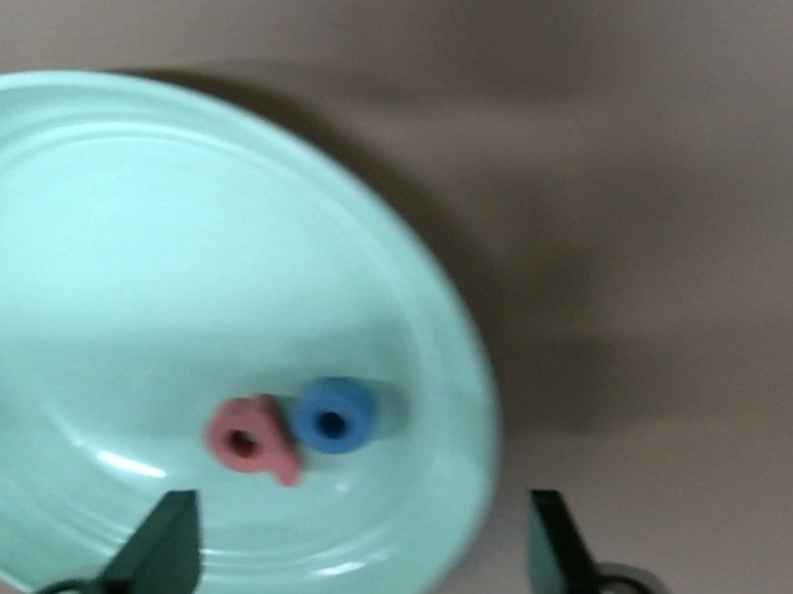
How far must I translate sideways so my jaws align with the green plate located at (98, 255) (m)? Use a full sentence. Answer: Measured left/right from the fingertips, the green plate located at (98, 255) sits 0.078 meters left.
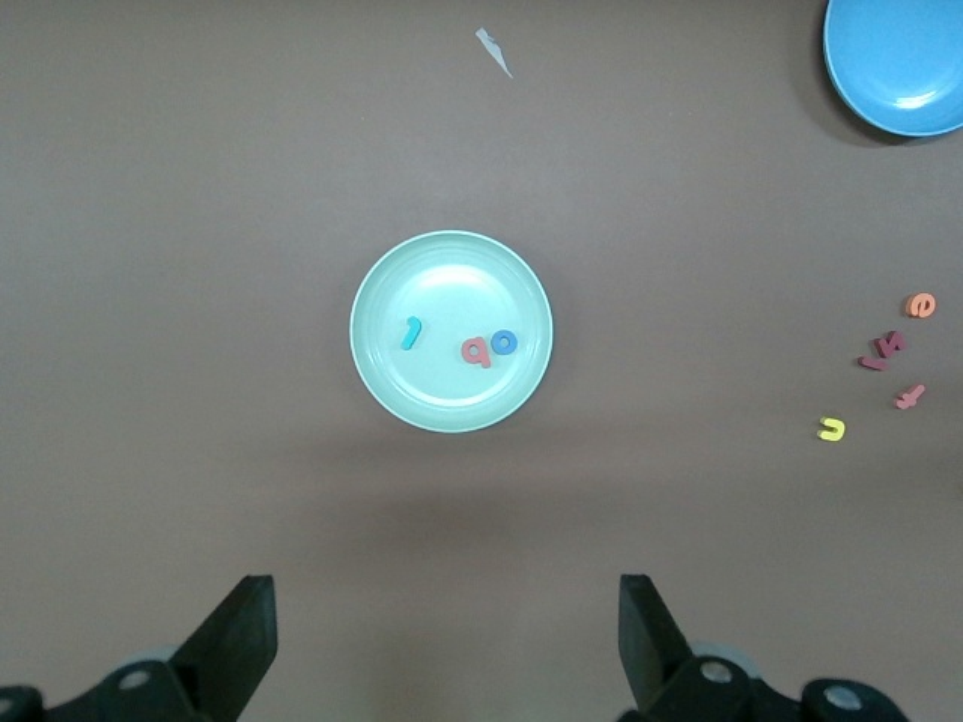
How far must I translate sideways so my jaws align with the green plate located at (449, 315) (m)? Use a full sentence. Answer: Measured left/right from the fingertips, the green plate located at (449, 315) sits 0.028 meters left.
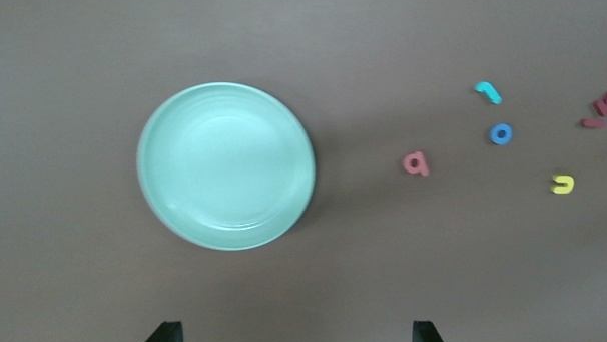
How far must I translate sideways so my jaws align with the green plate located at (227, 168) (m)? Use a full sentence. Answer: Measured left/right from the fingertips, the green plate located at (227, 168) sits 0.105 meters left.
